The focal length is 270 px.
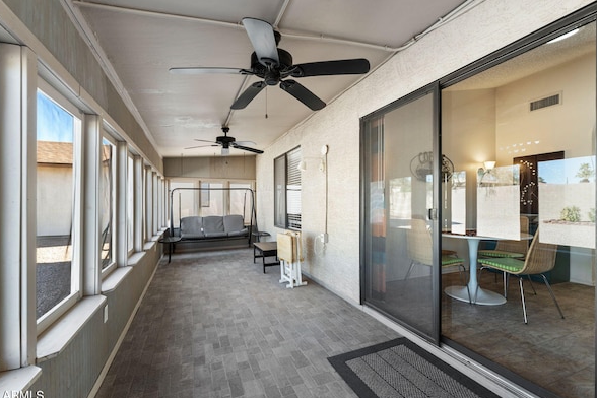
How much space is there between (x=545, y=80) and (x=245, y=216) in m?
7.46

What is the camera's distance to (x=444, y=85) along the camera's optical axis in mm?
2216

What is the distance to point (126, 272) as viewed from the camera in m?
2.81

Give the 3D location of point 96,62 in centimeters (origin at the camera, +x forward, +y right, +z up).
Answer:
(217, -166, 112)

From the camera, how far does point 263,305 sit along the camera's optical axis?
133 inches

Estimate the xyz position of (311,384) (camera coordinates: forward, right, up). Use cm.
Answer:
(190, 9, -132)

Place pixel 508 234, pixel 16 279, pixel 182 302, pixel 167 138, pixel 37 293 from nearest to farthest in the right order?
pixel 16 279, pixel 37 293, pixel 508 234, pixel 182 302, pixel 167 138

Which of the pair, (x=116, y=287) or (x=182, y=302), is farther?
(x=182, y=302)

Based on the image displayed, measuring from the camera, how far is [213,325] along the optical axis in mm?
2822

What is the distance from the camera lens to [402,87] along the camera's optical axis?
2.57 metres

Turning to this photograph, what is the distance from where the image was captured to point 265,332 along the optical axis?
8.76ft

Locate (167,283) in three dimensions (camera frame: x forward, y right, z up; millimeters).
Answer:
(4344, -2159, -1390)

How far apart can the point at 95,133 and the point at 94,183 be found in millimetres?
384

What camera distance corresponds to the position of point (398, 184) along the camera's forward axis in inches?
107

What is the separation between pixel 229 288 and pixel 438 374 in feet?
9.59

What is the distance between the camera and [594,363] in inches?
55.8

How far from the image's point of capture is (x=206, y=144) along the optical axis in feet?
21.0

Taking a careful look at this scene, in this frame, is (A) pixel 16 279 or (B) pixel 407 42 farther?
(B) pixel 407 42

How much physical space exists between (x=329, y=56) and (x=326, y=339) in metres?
2.71

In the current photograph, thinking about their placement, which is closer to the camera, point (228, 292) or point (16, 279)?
point (16, 279)

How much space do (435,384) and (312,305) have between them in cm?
170

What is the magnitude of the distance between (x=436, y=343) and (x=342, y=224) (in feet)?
5.63

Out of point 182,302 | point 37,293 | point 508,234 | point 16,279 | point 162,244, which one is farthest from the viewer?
point 162,244
